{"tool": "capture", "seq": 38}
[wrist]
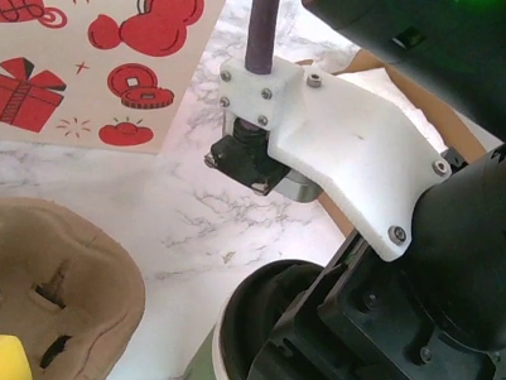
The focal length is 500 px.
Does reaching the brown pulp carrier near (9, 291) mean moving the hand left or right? Should be left.
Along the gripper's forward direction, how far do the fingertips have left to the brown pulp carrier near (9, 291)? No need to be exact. Roughly 6 in.
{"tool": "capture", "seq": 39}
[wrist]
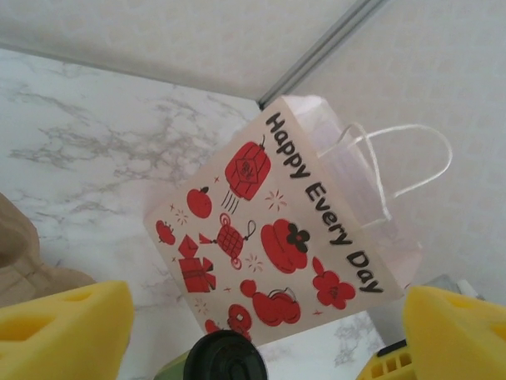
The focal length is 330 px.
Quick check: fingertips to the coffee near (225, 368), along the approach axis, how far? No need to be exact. About 4 in, forward only.
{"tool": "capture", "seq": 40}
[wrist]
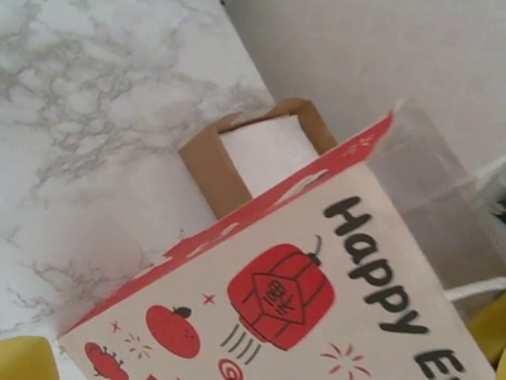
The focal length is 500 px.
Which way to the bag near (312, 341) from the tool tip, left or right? The bag near (312, 341)? right.
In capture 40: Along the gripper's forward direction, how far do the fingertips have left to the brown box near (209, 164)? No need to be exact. It's 15 in.
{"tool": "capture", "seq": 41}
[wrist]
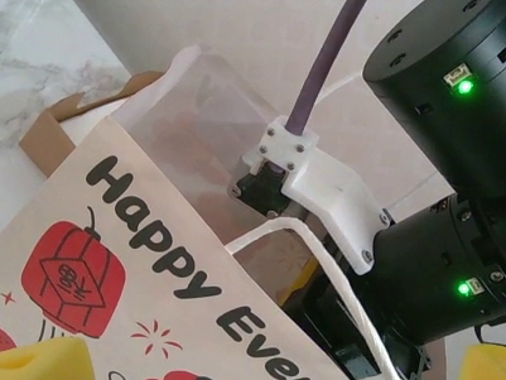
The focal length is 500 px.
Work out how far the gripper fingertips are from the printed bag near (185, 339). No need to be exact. Distance is 5 in.
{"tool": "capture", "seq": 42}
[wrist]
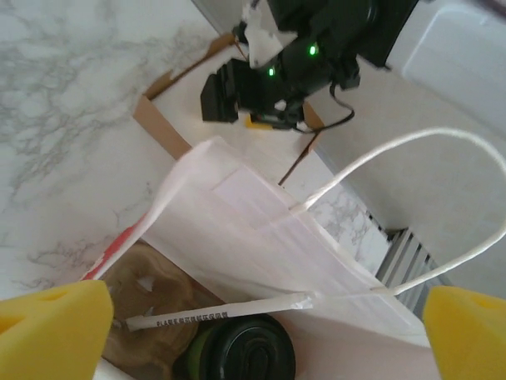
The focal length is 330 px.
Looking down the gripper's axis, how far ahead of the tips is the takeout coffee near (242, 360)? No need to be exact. Approx. 4 in.
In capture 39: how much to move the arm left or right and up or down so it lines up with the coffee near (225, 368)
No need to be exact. Slide 2 in left and 8 in down.
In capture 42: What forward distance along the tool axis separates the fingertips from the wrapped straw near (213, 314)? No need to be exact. About 5 in, forward only.
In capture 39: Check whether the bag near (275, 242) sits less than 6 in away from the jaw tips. no
